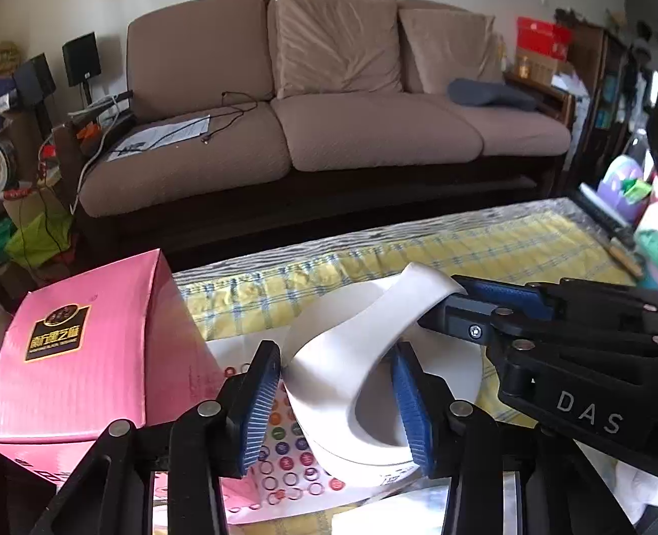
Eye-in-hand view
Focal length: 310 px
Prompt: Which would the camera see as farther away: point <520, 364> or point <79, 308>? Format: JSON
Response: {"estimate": "point <79, 308>"}

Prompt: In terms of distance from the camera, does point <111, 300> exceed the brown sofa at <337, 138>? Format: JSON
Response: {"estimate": false}

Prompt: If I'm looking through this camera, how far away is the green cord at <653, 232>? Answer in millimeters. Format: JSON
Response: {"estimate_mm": null}

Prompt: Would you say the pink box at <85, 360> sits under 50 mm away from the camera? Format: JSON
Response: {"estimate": false}

